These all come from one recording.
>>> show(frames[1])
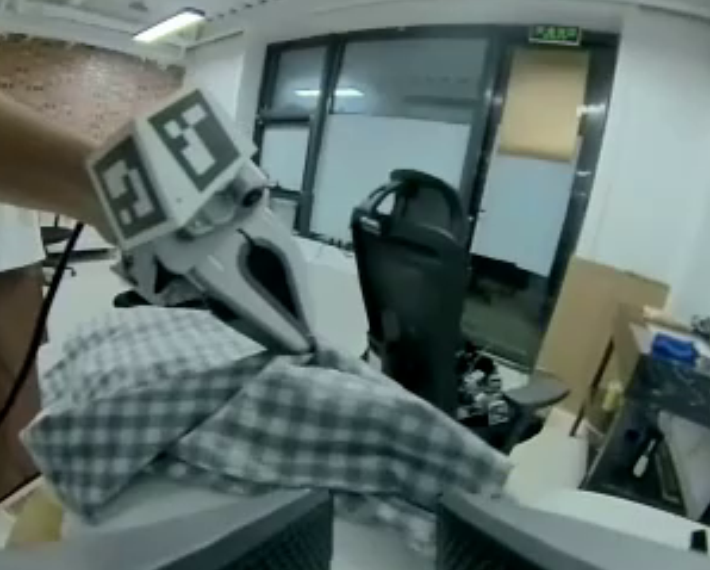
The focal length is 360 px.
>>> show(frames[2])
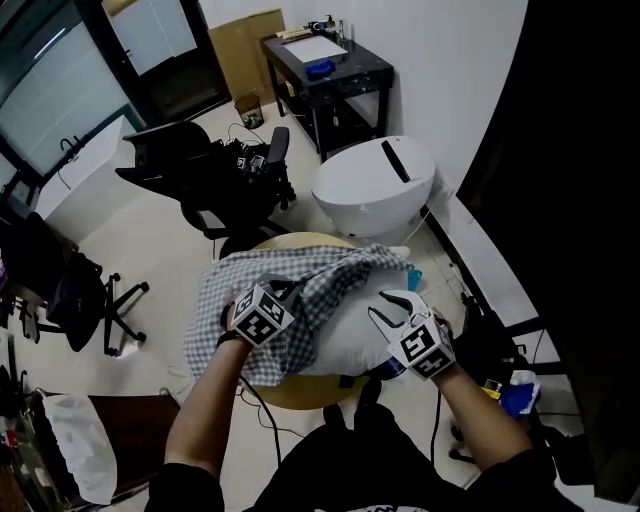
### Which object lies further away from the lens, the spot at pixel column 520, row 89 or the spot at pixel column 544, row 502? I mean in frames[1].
spot at pixel column 520, row 89

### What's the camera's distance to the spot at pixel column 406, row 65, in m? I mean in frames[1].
2.96

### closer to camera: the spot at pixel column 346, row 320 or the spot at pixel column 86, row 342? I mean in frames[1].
spot at pixel column 86, row 342

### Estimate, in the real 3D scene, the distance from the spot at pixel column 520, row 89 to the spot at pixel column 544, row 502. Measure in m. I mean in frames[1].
2.79

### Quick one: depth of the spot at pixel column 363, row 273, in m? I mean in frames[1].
1.08

